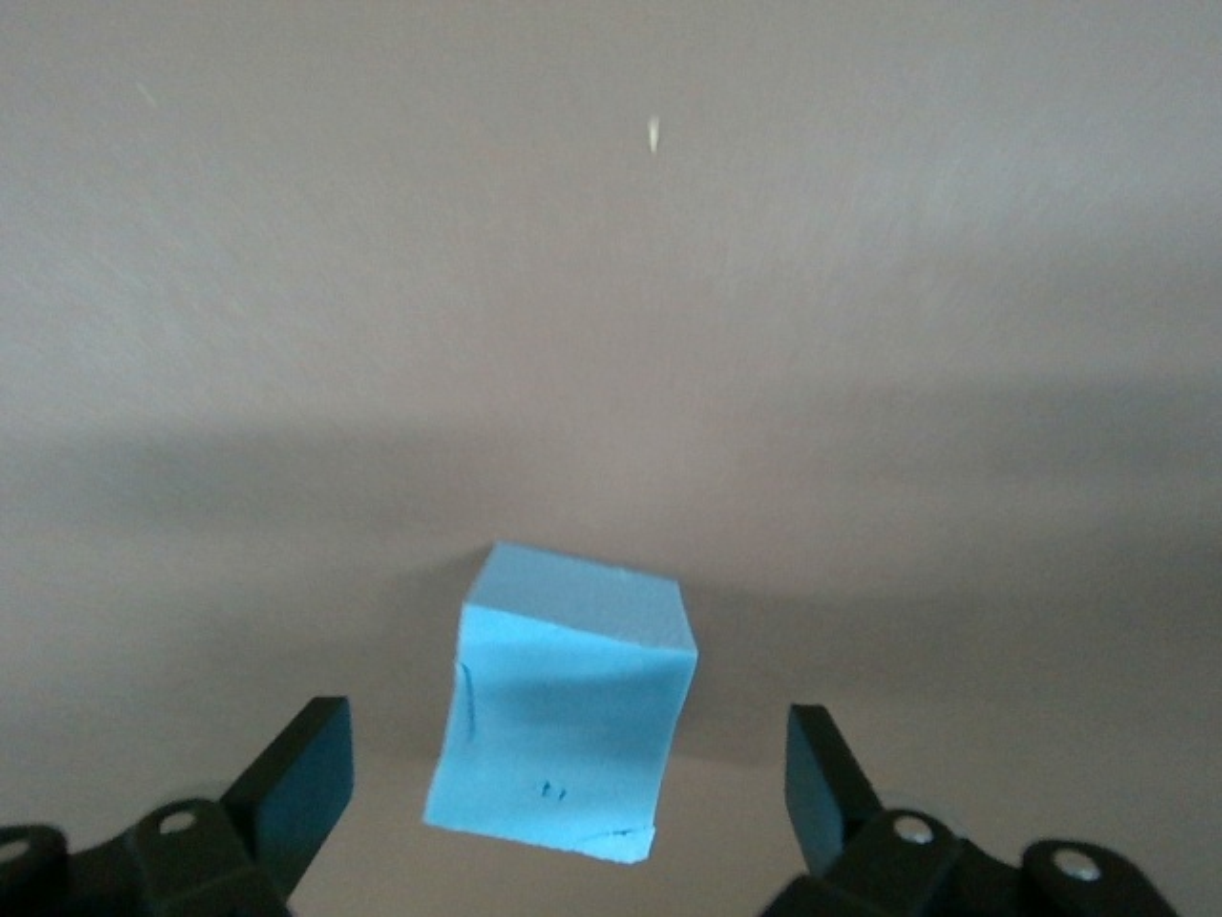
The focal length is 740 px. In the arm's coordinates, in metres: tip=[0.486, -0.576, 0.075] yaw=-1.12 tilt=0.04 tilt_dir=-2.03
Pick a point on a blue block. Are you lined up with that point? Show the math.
Blue block: at (568, 709)
Where the gripper would land: (572, 721)
Error right in the picture ~ -0.001 m
Error up in the picture ~ 0.003 m
Picture right, in the arm's axes = (cos(yaw), sin(yaw)) = (cos(-1.12), sin(-1.12)) = (0.436, -0.900)
Picture up, in the arm's axes = (-sin(yaw), cos(yaw)) = (0.900, 0.436)
Move = error right * picture right + error up * picture up = -0.001 * (0.436, -0.900) + 0.003 * (0.900, 0.436) = (0.002, 0.002) m
Goal = tip + move = (0.486, -0.576) + (0.002, 0.002) = (0.488, -0.574) m
Distance to move = sqrt(0.002**2 + 0.002**2) = 0.003 m
Lined up (within 0.02 m)? 0.003 < 0.02, so yes
